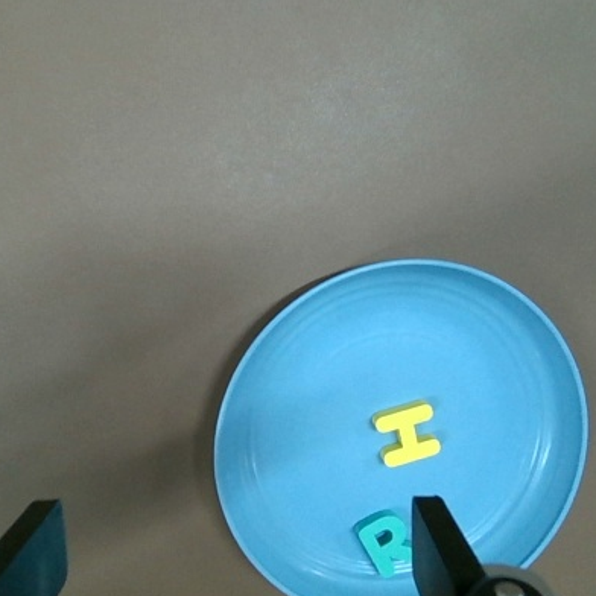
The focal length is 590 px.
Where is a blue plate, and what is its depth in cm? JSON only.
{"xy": [388, 335], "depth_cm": 31.2}
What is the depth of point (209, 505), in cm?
32.0
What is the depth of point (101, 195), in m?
0.293
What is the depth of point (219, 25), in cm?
28.9
